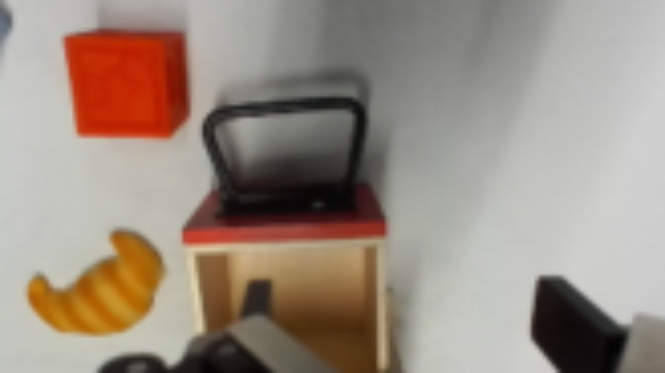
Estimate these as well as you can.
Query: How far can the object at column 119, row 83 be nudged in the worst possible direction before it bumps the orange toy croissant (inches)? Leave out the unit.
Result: 3.6
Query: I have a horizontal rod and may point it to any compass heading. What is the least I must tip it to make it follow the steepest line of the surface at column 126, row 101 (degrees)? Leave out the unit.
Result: 3
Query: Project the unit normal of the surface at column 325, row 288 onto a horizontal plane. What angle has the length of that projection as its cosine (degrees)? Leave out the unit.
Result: 88
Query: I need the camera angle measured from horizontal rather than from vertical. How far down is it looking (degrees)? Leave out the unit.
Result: 70
